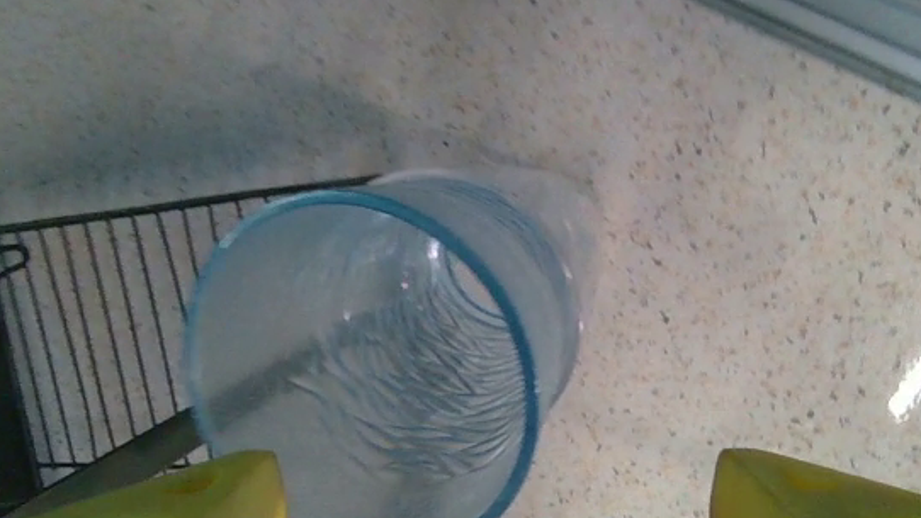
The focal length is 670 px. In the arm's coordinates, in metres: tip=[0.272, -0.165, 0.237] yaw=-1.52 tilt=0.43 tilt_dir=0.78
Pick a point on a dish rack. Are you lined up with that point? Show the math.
Dish rack: at (63, 311)
Spot straight below the gripper: (553, 389)
Gap right in the image ~ -0.358 m
Gap up in the image ~ -0.054 m (measured parallel to the ground, though from here the point appears above the landing spot)
Image right, in the arm's axes = (cos(yaw), sin(yaw)) = (cos(-1.52), sin(-1.52)) = (0.051, -0.999)
Image up, in the arm's axes = (-sin(yaw), cos(yaw)) = (0.999, 0.051)
Move = gap right * image right + gap up * image up = -0.358 * (0.051, -0.999) + (-0.054) * (0.999, 0.051) = (-0.072, 0.355) m
Goal = tip + move = (0.272, -0.165) + (-0.072, 0.355) = (0.200, 0.190) m
Distance to move = sqrt((-0.072)**2 + 0.355**2) = 0.362 m
Lined up (within 0.02 m)? 0.362 >= 0.02, so no
